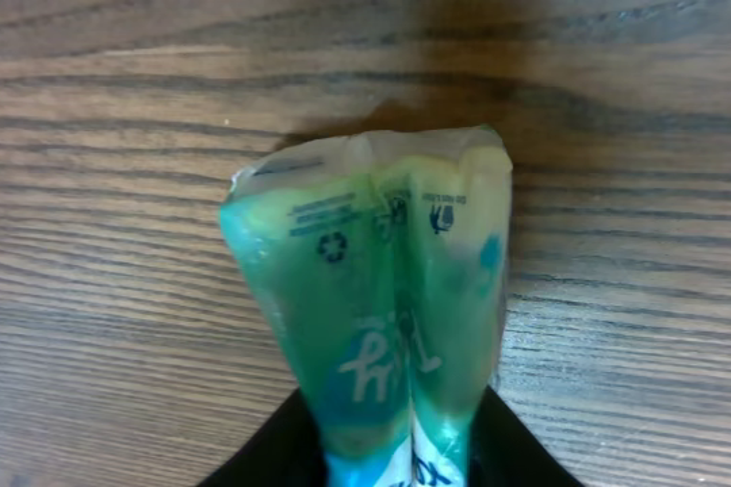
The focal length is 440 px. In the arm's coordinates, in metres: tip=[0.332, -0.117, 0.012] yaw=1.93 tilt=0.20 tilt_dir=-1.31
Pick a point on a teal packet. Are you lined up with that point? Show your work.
Teal packet: at (364, 215)
Going straight down, the gripper lands at: (391, 399)
Offset right in the image ~ -0.004 m
Offset up in the image ~ 0.044 m
Image right, in the arm's axes = (cos(yaw), sin(yaw)) = (cos(1.93), sin(1.93)) = (-0.352, 0.936)
Image up, in the arm's axes = (-sin(yaw), cos(yaw)) = (-0.936, -0.352)
Move = offset right * image right + offset up * image up = -0.004 * (-0.352, 0.936) + 0.044 * (-0.936, -0.352) = (-0.040, -0.019) m
Target = tip + move = (0.332, -0.117) + (-0.040, -0.019) = (0.292, -0.136) m
Distance to move = sqrt((-0.040)**2 + (-0.019)**2) = 0.044 m
Lined up (within 0.02 m)? 0.044 >= 0.02, so no
